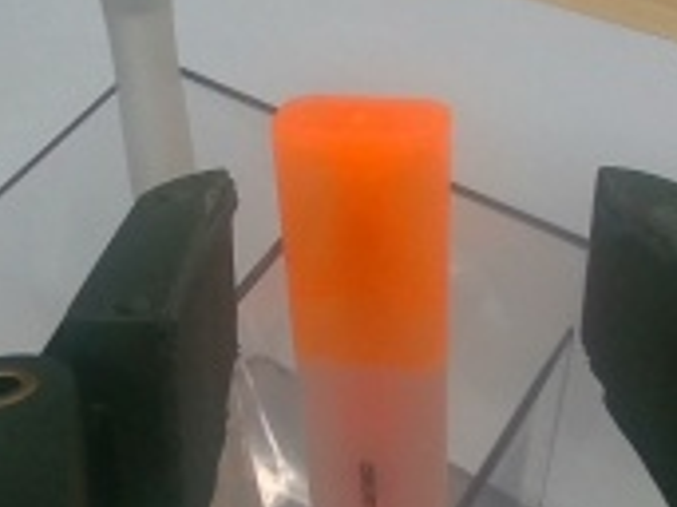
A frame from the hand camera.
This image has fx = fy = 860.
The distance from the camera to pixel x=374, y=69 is 30 cm.
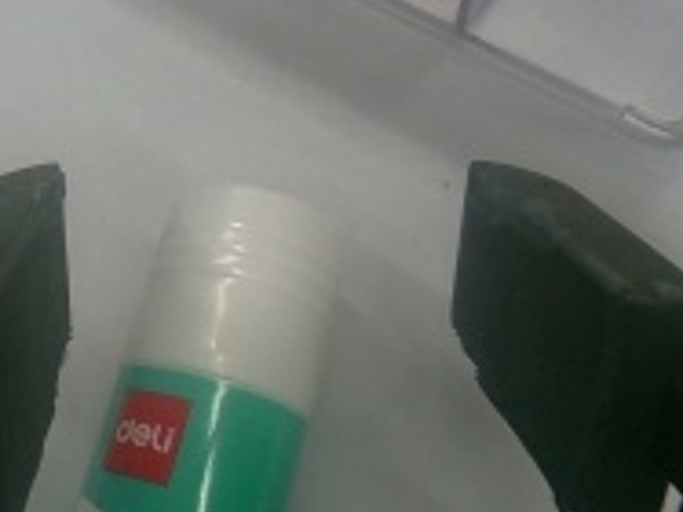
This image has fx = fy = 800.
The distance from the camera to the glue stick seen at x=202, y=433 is 9 cm.
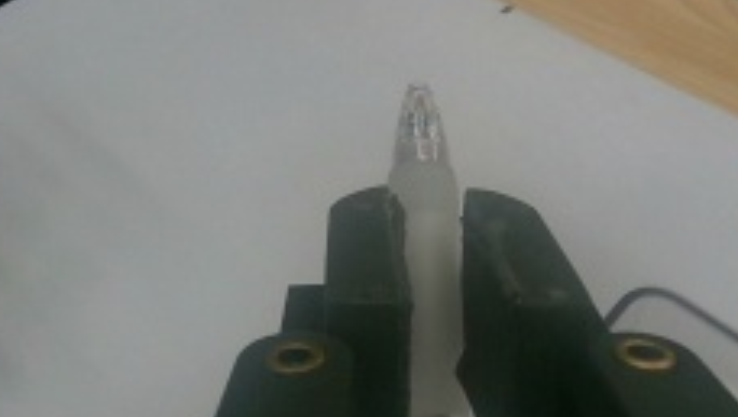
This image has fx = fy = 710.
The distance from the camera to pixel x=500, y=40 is 33 cm.
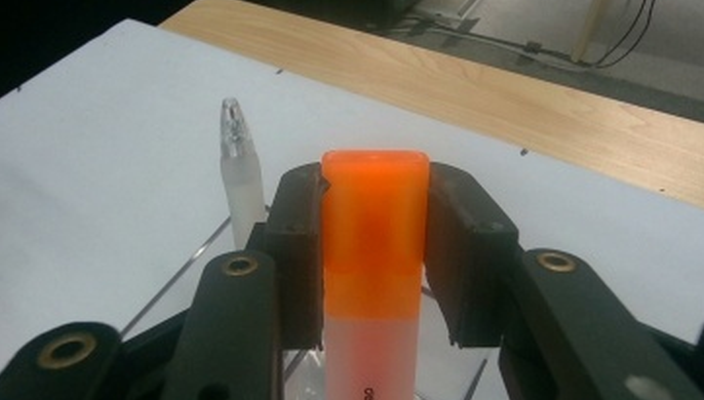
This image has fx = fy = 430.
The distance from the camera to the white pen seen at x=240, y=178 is 12 cm.
